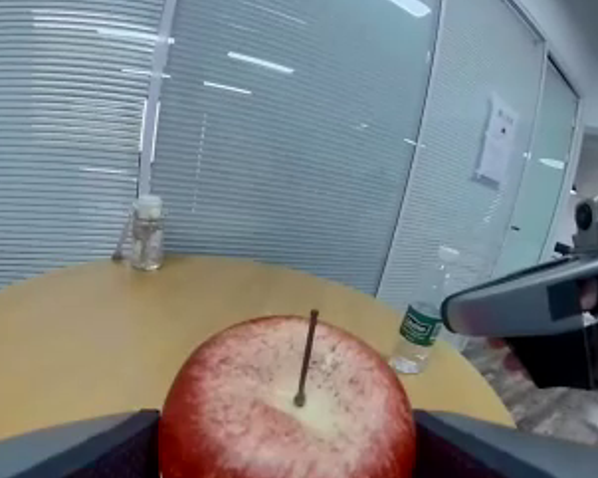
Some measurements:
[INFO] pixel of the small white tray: no small white tray visible
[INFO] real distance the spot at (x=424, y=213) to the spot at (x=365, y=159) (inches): 18.4
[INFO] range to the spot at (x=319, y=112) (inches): 42.1
